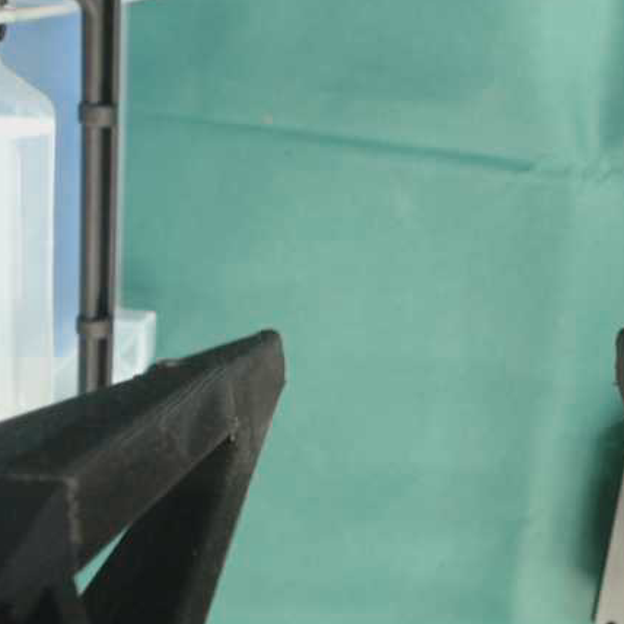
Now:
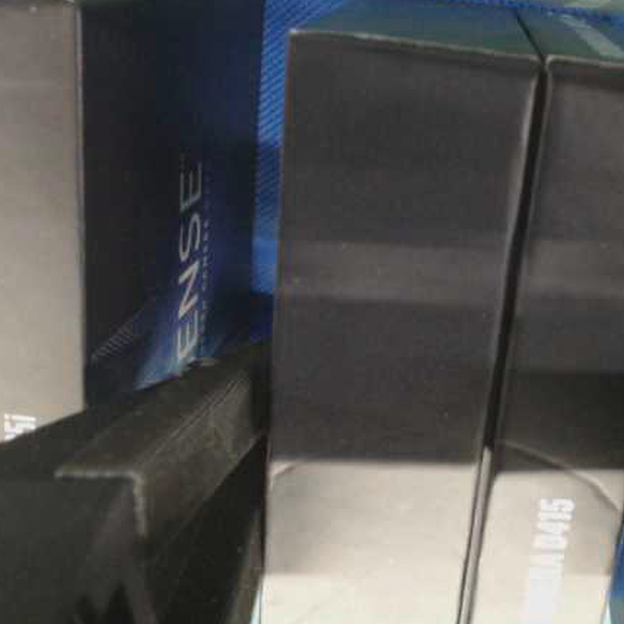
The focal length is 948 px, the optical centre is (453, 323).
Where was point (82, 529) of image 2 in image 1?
on the gripper
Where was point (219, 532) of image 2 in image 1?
on the gripper
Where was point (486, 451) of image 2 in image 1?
out of view
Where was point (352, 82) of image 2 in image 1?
out of view
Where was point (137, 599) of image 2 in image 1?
on the gripper
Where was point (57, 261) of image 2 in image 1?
out of view
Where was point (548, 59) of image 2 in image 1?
out of view
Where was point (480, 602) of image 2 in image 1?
out of view
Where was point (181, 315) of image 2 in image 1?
out of view
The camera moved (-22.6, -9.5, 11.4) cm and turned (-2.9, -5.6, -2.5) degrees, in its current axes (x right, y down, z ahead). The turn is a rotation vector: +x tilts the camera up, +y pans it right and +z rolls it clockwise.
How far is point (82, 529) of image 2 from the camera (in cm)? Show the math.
In image 1: it moves with the camera, so can't triangulate
Depth ≈ 8.2 cm
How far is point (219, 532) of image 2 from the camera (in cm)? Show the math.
In image 1: it moves with the camera, so can't triangulate
Depth ≈ 12.5 cm
